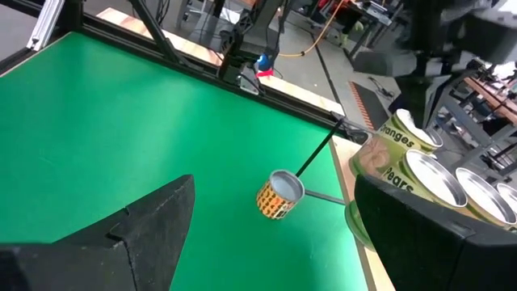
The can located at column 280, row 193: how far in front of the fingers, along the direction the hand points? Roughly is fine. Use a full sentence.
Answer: To be level with the can located at column 280, row 193, the gripper must still advance 0.27 m.
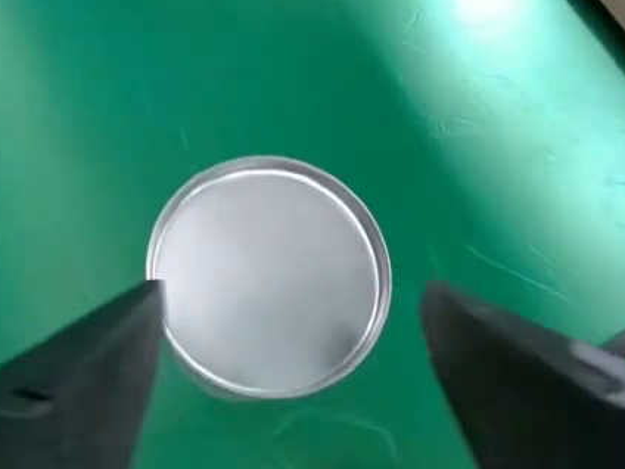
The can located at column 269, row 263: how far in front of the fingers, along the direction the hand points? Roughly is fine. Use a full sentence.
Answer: To be level with the can located at column 269, row 263, the gripper must still advance 0.02 m.
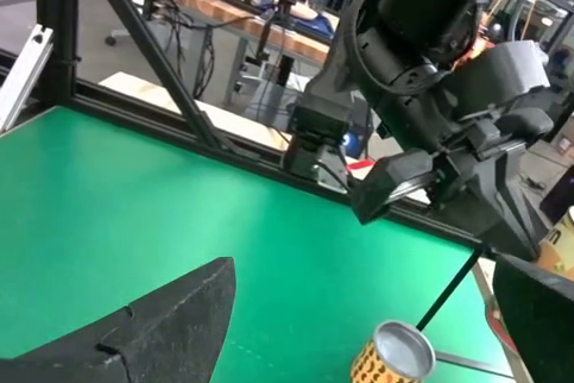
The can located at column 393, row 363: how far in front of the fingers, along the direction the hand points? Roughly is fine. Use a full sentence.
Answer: To be level with the can located at column 393, row 363, the gripper must still advance 0.18 m.
